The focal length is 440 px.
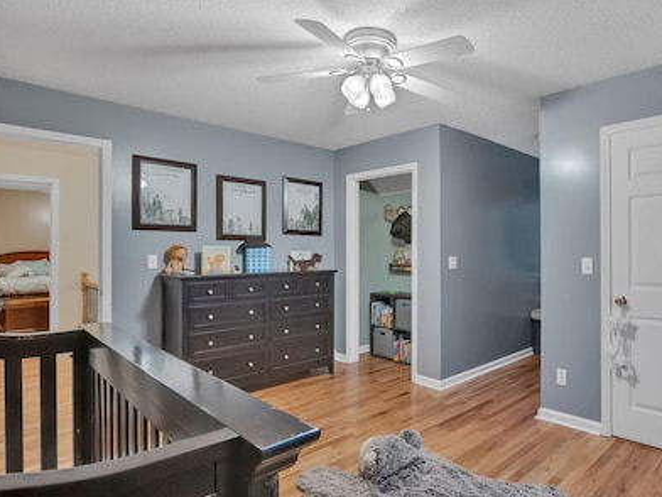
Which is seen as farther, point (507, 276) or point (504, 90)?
point (507, 276)

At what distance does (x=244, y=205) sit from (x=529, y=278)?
10.3ft

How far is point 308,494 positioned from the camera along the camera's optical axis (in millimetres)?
2125

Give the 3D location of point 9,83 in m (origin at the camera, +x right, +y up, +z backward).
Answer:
(-1.99, 1.05, -3.14)

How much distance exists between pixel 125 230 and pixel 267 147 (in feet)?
4.77

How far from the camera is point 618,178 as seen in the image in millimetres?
2477

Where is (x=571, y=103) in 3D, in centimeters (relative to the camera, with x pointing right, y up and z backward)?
(163, 98, -274)

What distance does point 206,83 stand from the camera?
119 inches

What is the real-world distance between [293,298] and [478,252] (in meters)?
1.79

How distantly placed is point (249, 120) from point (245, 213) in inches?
32.9

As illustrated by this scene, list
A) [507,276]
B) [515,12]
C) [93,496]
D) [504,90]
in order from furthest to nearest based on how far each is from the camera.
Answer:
[507,276] > [504,90] > [515,12] > [93,496]

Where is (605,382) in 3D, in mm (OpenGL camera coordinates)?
(1748, -852, -2538)

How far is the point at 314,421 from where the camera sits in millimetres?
3083

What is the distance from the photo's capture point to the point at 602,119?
8.44ft

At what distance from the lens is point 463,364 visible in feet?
12.6

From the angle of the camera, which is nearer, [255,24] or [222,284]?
[255,24]

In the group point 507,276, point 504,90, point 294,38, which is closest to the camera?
point 294,38

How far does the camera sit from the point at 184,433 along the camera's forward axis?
923mm

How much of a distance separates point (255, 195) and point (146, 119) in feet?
3.48

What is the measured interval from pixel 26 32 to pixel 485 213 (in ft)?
11.6

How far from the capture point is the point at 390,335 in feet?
15.3

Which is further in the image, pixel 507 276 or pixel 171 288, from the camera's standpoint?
pixel 507 276

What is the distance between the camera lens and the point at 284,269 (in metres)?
4.42
